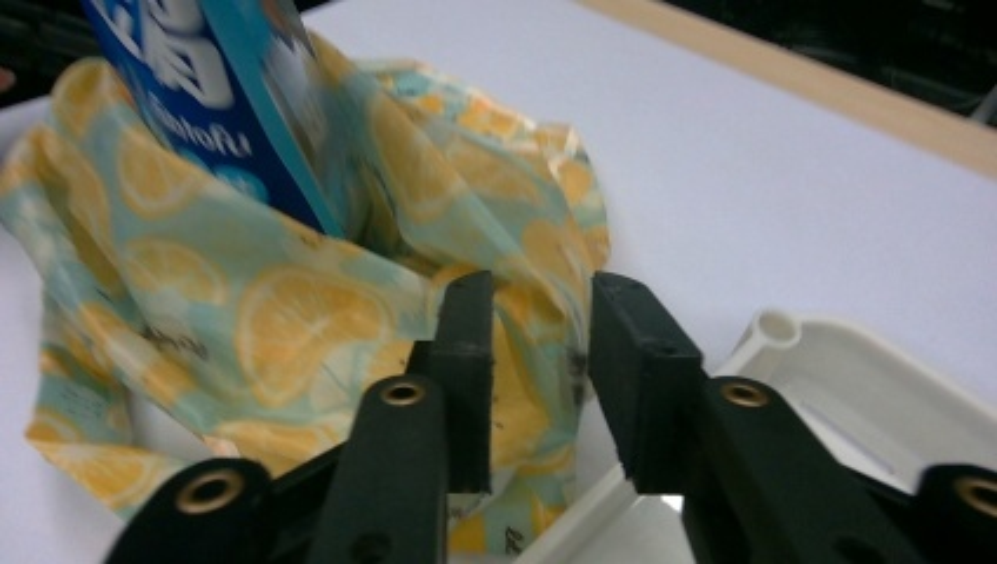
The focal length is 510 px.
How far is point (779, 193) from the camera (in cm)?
27.8
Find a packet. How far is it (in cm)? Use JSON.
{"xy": [212, 59], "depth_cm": 11.3}
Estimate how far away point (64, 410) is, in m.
0.185
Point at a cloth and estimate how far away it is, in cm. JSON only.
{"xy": [229, 316], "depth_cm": 15.9}
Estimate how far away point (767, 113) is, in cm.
32.5
